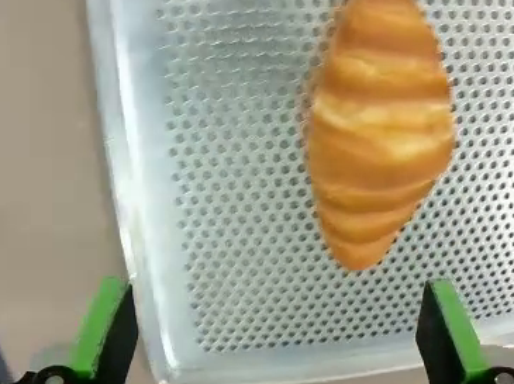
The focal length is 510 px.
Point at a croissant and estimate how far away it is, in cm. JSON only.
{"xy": [382, 135], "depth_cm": 21.0}
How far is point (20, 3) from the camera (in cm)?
22.3
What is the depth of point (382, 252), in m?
0.25
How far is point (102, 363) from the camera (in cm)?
9.8
